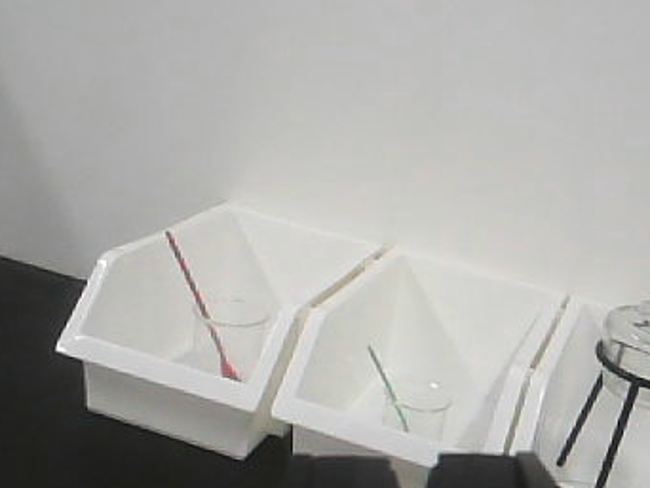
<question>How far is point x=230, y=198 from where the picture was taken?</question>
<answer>0.847 m</answer>
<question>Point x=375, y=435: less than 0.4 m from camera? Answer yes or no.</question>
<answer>no</answer>
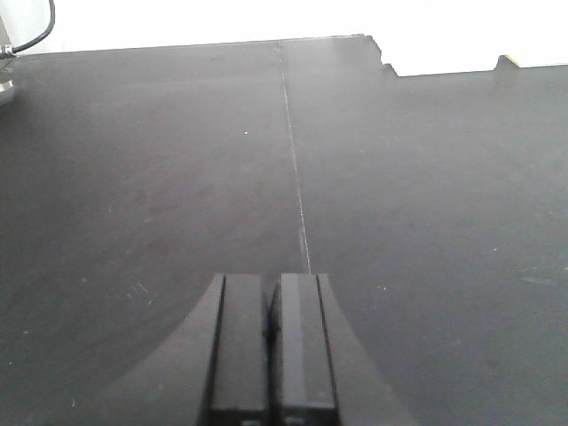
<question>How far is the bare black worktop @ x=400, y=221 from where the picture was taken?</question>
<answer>0.352 m</answer>
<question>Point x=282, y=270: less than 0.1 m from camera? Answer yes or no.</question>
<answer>no</answer>
